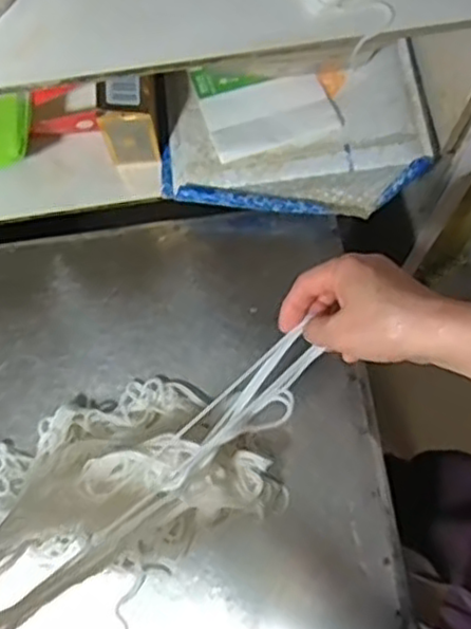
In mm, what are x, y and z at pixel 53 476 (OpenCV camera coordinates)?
(-143, 125, 600)

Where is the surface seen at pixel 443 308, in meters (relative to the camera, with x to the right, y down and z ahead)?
(0.121, -0.004, 0.426)

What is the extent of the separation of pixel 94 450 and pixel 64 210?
0.231 meters

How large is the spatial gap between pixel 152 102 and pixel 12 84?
189 millimetres

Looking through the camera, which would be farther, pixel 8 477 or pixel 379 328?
pixel 8 477

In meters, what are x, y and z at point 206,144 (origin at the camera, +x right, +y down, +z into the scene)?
(-0.028, -0.163, 0.690)

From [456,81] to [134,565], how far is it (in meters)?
0.491

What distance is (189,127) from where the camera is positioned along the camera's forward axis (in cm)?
69.7

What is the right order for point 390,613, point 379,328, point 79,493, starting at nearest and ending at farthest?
point 379,328 → point 79,493 → point 390,613

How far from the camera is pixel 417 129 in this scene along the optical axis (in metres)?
0.689

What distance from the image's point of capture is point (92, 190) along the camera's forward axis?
0.705 meters

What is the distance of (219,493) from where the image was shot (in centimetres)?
58.2

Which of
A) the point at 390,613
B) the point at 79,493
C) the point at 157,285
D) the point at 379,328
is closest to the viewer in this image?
the point at 379,328

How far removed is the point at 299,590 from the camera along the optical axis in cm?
62.9

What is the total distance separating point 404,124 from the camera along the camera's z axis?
2.268ft

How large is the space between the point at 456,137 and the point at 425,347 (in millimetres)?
307

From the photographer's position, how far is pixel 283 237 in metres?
0.702

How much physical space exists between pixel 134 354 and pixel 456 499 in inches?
12.17

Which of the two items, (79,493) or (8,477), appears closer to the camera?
(79,493)

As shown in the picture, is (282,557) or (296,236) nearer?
(282,557)

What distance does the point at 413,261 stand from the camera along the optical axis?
901mm

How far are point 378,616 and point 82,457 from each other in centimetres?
27.1

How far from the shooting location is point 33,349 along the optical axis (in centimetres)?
68.2
